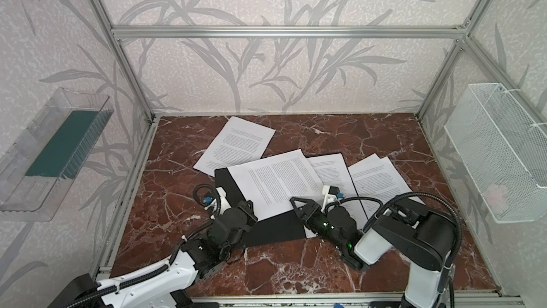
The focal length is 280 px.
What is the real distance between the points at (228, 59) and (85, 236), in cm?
74.7
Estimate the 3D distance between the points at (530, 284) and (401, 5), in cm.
88.1
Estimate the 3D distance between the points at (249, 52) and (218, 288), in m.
0.786
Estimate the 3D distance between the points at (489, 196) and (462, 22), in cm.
58.4
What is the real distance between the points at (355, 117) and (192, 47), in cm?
72.8
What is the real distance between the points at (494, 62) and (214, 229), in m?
0.947
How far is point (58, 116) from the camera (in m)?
0.757
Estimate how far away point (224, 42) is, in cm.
101.5
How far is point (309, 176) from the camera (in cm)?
99.5
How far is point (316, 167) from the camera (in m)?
1.057
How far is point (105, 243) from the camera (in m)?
0.933
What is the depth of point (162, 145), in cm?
113.3
